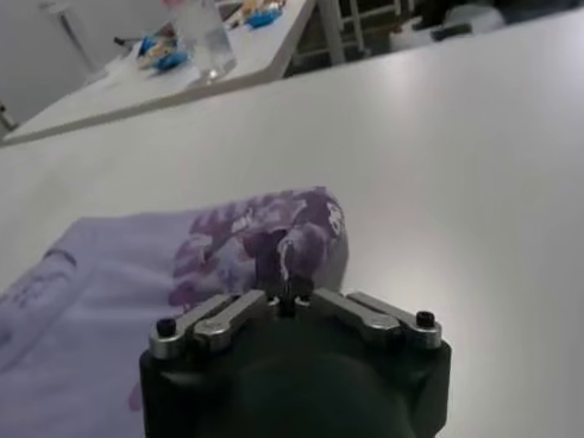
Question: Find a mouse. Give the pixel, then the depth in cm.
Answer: I can't spot any mouse.

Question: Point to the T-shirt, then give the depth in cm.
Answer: 138,310, 28.9 cm

